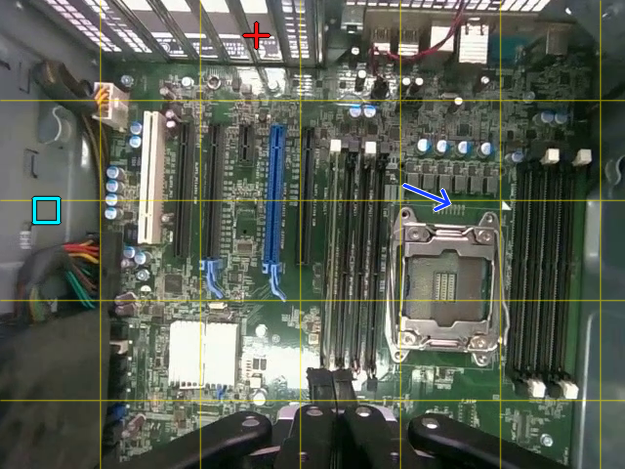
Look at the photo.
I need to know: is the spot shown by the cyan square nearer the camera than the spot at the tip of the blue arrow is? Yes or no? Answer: yes
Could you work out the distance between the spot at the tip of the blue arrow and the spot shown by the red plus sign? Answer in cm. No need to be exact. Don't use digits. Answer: sixteen centimetres
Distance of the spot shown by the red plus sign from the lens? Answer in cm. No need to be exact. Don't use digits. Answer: twenty-two centimetres
